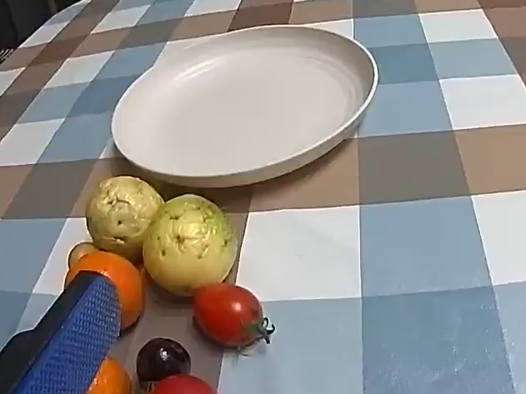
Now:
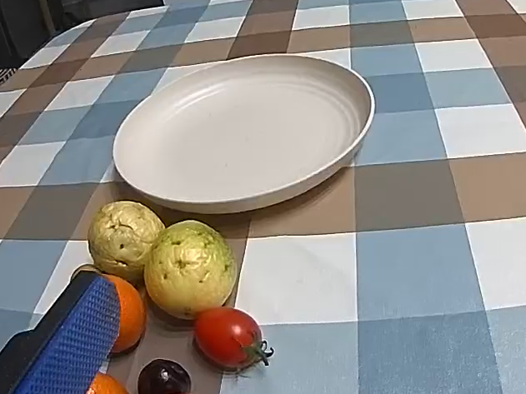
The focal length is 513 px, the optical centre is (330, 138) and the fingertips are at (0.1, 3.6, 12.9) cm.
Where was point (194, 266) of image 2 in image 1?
[192, 242]
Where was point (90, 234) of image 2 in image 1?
[88, 211]
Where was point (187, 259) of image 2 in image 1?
[185, 234]
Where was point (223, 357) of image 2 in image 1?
[224, 335]
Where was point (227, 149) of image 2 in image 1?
[228, 122]
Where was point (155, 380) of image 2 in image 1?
[154, 359]
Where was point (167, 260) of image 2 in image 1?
[165, 235]
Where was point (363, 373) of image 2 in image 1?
[366, 350]
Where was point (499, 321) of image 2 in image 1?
[506, 297]
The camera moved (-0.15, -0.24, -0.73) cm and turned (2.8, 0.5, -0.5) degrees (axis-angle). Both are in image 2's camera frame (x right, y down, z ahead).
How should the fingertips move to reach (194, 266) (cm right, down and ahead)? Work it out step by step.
Match in image 1: (192, 242)
Lens distortion: small
Without the rotation = (192, 242) rotated by (-2.8, -0.5, 0.5) degrees = (185, 267)
Parallax in x = 185 − 194 = -9 px, too small to triangulate
Depth ≈ 23.5 cm
Right of the camera ≈ -6.6 cm
Down from the camera ≈ 6.2 cm
Offset = (right, down, depth) − fingertips = (-6.6, 6.2, 23.5) − (0.1, 3.6, 12.9) = (-6.7, 2.6, 10.6) cm
Between the fingers? no
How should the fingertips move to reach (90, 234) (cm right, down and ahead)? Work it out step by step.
Match in image 1: (88, 211)
Lens distortion: large, but it mostly cancels out here
Without the rotation = (88, 211) rotated by (-2.8, -0.5, 0.5) degrees = (80, 235)
Parallax in x = 80 − 90 = -10 px
Pixels from centre = 80 − 330 = -250 px
Depth = (focal length × move right − pixels from centre × move ahead) / parallax = (513 × (-0.15) − (-250) × (-0.73)) / (-10) = (-76.95 − 182.5) / (-10) = -259.45 / (-10) = 25.9 cm
Right of the camera ≈ -13.3 cm
Down from the camera ≈ 5.3 cm
Offset = (right, down, depth) − fingertips = (-13.3, 5.3, 25.9) − (0.1, 3.6, 12.9) = (-13.4, 1.7, 13.0) cm
Between the fingers? no
